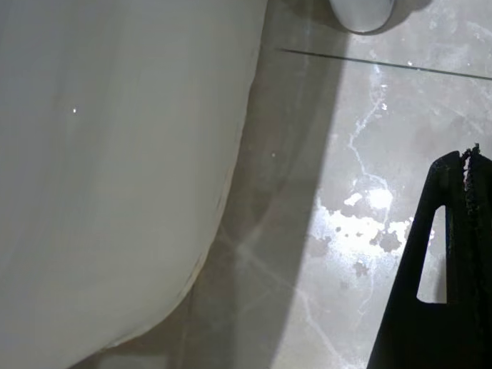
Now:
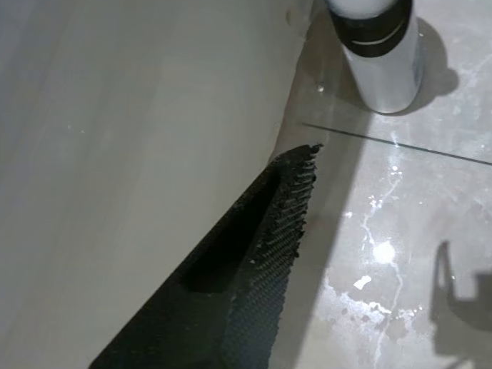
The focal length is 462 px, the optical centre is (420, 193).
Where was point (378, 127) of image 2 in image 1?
[356, 47]
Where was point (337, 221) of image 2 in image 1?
[324, 143]
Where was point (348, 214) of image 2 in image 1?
[334, 136]
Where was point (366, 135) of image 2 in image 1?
[345, 57]
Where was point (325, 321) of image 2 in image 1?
[321, 239]
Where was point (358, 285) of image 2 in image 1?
[349, 203]
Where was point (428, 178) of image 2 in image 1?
[410, 95]
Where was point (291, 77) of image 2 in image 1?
[264, 2]
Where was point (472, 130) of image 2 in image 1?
[449, 44]
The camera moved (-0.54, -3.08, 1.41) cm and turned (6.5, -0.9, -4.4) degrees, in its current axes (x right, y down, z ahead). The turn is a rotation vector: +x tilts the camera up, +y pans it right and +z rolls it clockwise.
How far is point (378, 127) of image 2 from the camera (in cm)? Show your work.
Same point in image 1: (356, 47)
Lens distortion: small
Without the rotation = (356, 47) rotated by (-6.5, 0.9, 4.4) degrees = (374, 99)
Parallax in y = 99 - 127 = -28 px
Pixels from centre = 99 - 193 = -94 px
Depth = (focal length * move down - pixels from centre * move ahead) / parallax = (462 * (-3.08) - (-94) * 1.41) / (-28) = (-1422.96 - (-132.54)) / (-28) = -1290.42 / (-28) = 46.1 cm
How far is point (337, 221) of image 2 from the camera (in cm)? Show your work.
Same point in image 1: (324, 143)
Lens distortion: small
Without the rotation = (324, 143) rotated by (-6.5, 0.9, 4.4) degrees = (334, 189)
Parallax in y = 189 - 221 = -32 px
Pixels from centre = 189 - 193 = -4 px
Depth = (focal length * move down - pixels from centre * move ahead) / parallax = (462 * (-3.08) - (-4) * 1.41) / (-32) = (-1422.96 - (-5.64)) / (-32) = -1417.32 / (-32) = 44.3 cm
